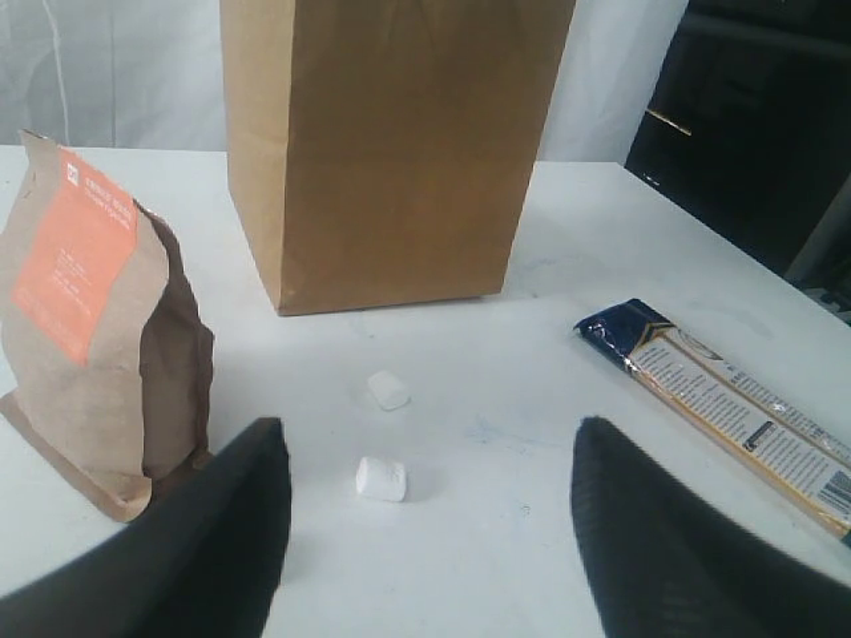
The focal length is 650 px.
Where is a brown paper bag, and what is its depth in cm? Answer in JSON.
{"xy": [392, 140], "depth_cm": 47.2}
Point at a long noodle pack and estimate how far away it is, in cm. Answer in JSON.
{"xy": [730, 414], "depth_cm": 51.9}
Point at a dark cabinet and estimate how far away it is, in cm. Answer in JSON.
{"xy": [758, 120], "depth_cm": 232.7}
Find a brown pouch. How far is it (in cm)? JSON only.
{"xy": [99, 340], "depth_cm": 29.8}
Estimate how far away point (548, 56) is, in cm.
49.0
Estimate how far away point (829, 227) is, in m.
2.27
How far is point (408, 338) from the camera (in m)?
0.54
